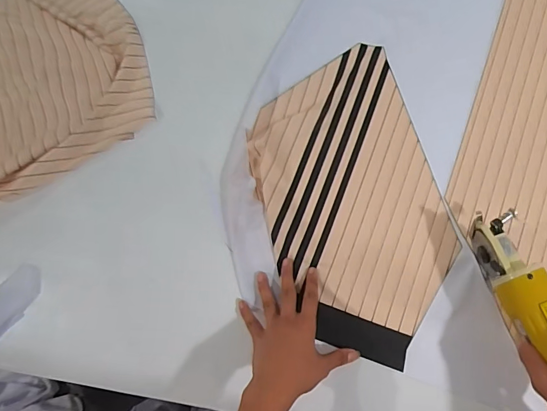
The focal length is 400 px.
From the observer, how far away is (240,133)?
598 millimetres

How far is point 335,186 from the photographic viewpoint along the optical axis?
0.568 metres

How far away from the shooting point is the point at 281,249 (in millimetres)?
551

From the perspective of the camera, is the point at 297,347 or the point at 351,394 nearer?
the point at 297,347

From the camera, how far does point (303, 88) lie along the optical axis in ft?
2.020

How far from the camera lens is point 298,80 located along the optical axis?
2.057ft

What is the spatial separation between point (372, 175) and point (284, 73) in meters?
0.210

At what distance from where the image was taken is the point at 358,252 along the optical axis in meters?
0.533

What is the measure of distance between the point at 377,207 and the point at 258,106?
228 millimetres

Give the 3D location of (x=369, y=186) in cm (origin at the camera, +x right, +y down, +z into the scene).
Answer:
(14.0, -2.6, 55.5)

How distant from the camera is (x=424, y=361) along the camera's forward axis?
482 millimetres

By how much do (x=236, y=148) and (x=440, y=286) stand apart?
1.138 ft

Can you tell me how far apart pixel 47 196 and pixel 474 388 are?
647 millimetres

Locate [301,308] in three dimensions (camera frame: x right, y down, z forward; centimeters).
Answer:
(3.9, 13.1, 49.7)

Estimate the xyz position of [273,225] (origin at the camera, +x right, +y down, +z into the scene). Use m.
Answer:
(0.004, 0.029, 0.561)

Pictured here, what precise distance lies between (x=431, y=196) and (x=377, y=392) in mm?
276

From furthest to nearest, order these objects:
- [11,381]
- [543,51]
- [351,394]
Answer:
[11,381] → [543,51] → [351,394]

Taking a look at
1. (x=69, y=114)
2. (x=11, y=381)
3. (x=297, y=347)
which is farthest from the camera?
(x=11, y=381)

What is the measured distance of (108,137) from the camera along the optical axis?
0.646 meters

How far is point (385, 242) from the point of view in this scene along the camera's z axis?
528 millimetres

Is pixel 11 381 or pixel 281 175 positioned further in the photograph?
pixel 11 381

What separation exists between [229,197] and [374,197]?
0.205 m
